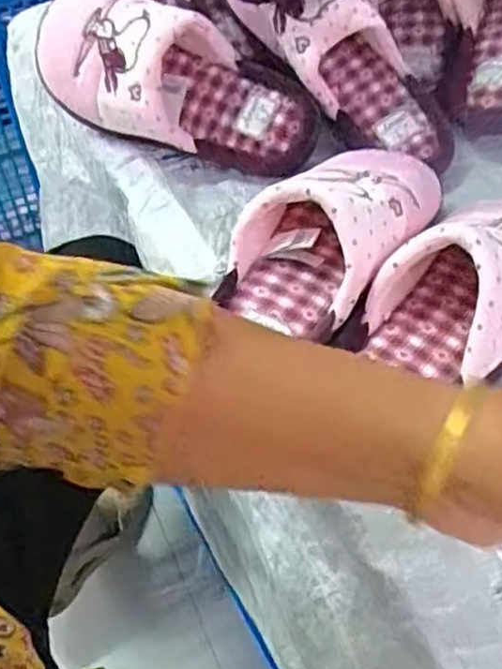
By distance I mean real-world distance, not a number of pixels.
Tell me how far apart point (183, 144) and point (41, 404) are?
1.046ft

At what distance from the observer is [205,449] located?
292 mm

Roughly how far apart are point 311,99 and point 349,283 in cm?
19.4

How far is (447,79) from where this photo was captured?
60.2 centimetres

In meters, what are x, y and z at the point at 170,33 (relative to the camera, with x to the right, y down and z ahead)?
(-0.060, -0.225, 0.540)

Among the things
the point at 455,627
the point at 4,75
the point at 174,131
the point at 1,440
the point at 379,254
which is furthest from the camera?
the point at 4,75

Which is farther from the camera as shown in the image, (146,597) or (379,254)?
(146,597)

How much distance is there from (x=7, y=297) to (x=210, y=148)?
0.311 metres

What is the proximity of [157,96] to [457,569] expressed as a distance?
1.245ft

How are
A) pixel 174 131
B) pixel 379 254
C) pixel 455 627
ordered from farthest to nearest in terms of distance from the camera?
pixel 174 131
pixel 379 254
pixel 455 627

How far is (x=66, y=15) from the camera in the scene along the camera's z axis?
1.892 ft

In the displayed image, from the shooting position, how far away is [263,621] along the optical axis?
65.1 centimetres

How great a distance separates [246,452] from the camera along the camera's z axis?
0.290 metres

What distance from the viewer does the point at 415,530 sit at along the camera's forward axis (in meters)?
0.385

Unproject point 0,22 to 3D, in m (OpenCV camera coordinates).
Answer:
(-0.281, -0.351, 0.811)

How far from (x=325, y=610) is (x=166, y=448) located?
219 mm

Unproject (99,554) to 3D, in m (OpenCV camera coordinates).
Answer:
(-0.180, 0.261, 0.867)

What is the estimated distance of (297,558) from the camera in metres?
0.479

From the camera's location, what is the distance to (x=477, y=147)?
22.88 inches

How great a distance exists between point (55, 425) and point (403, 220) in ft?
0.865

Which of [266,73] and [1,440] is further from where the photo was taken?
[266,73]

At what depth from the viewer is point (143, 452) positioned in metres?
0.299

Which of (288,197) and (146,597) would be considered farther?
(146,597)
